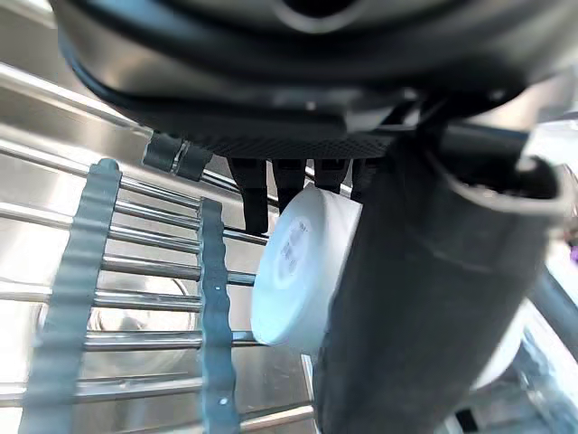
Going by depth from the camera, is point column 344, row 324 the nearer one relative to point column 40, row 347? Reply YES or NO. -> YES
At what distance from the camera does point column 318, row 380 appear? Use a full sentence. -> The range from the camera to point column 318, row 380 is 7.4 cm.
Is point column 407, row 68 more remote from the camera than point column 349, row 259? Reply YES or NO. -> NO
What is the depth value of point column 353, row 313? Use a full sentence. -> The range from the camera to point column 353, row 313 is 6.1 cm.
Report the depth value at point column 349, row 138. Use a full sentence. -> Looking through the camera, point column 349, row 138 is about 6.0 cm away.
